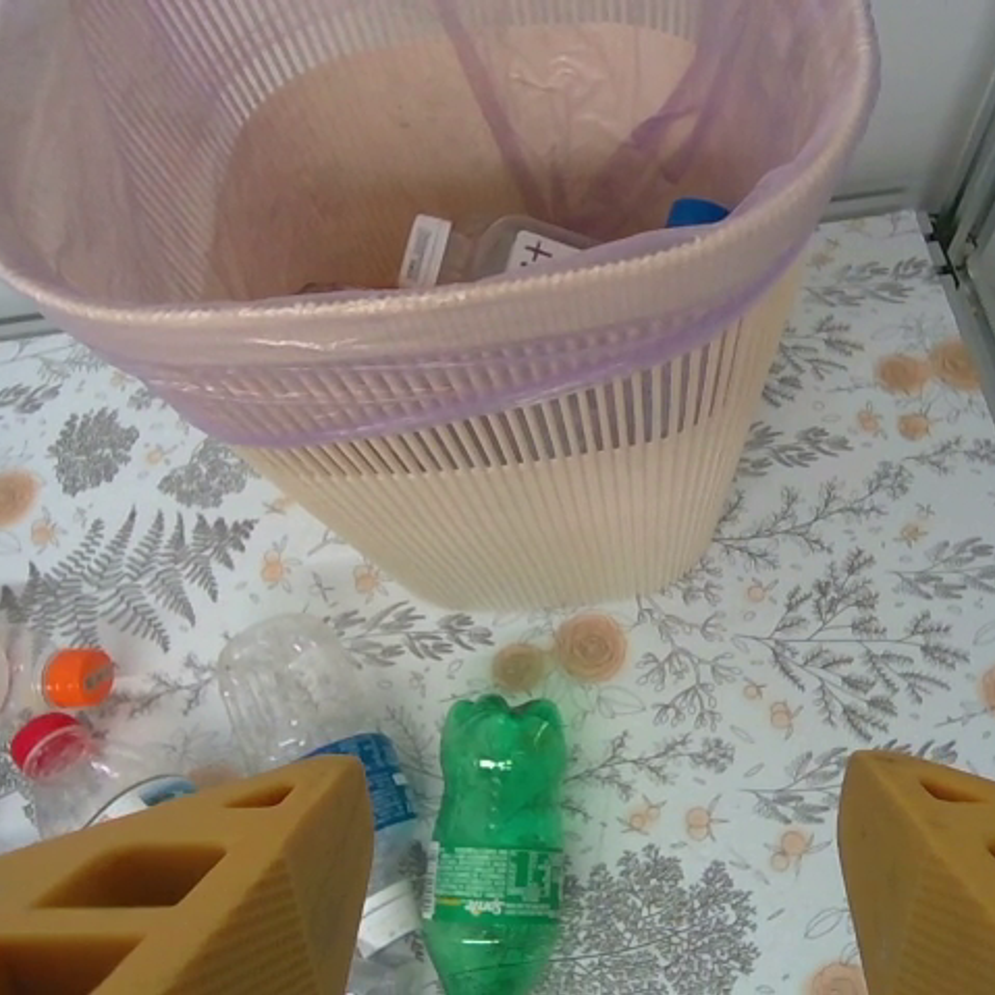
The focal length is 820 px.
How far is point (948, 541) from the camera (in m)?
0.463
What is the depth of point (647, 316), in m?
0.198
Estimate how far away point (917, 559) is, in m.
0.459
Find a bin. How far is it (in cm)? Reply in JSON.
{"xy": [555, 499], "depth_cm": 30.6}
